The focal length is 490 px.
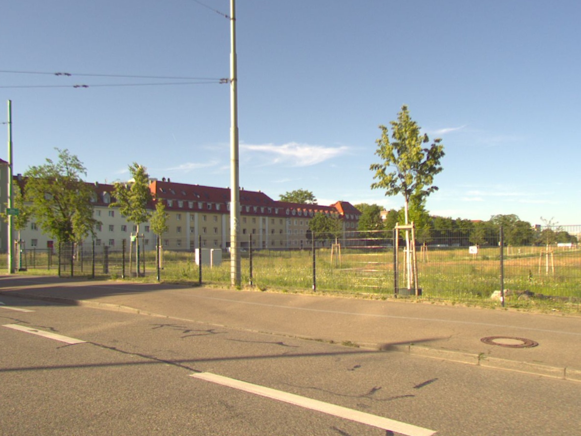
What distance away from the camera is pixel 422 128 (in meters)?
14.6

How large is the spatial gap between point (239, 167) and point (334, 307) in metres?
6.59

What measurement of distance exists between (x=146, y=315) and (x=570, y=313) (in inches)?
359

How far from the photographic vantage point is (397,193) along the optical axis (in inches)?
553

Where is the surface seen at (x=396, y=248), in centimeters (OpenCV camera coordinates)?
(303, 86, 1425)

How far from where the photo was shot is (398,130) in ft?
47.2

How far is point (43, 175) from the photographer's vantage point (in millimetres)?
68530

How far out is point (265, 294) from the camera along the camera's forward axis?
47.3 ft

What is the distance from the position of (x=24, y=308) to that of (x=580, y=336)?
13.2 m

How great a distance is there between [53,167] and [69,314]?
217ft

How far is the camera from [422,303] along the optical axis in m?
11.8

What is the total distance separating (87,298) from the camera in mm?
14584

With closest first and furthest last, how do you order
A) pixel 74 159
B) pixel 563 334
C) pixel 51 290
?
pixel 563 334 → pixel 51 290 → pixel 74 159

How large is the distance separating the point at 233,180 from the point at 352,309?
6.65 meters

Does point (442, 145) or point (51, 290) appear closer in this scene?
point (442, 145)

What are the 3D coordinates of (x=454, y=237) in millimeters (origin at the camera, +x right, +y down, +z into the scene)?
(3739, 437, 11366)

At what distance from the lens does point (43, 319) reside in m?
10.7

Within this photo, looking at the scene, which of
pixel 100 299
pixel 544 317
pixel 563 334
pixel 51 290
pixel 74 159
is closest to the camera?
pixel 563 334

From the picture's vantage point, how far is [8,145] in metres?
28.4

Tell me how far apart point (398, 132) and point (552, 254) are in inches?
914

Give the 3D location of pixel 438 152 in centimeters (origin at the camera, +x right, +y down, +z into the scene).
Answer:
(417, -180, 1416)

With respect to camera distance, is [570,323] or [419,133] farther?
[419,133]
